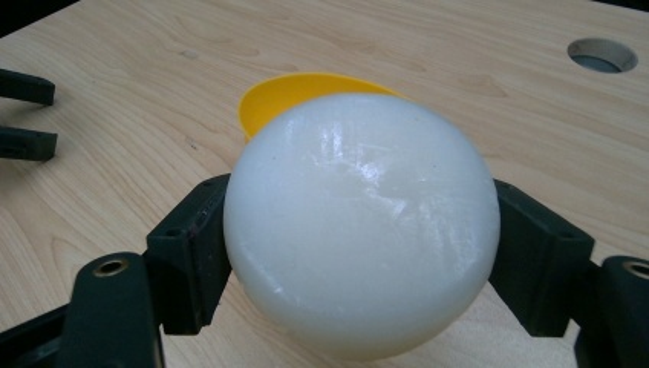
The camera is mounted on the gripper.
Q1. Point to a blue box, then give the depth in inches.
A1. I can't spot any blue box.

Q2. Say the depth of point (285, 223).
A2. It's roughly 2.8 inches from the lens.

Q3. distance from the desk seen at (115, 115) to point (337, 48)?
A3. About 8.2 inches apart.

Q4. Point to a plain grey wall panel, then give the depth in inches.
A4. There isn't a plain grey wall panel in this view.

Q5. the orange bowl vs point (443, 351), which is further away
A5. That would be the orange bowl.

